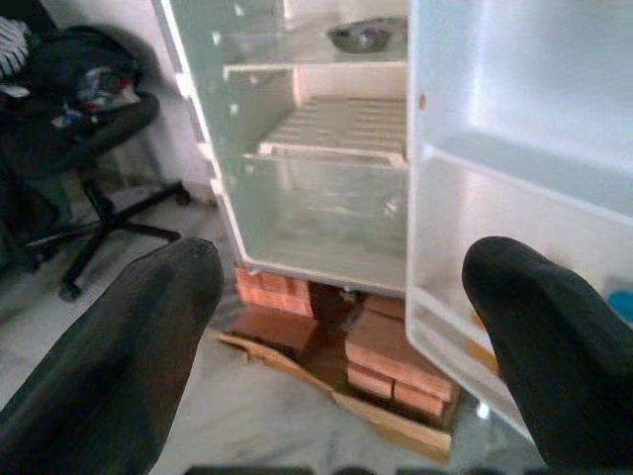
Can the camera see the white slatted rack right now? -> Yes
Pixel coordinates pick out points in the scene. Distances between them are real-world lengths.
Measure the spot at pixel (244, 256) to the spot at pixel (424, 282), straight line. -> The segment joining the spot at pixel (244, 256) and the spot at pixel (424, 282) has a length of 468 mm.
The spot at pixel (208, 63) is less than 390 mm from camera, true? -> No
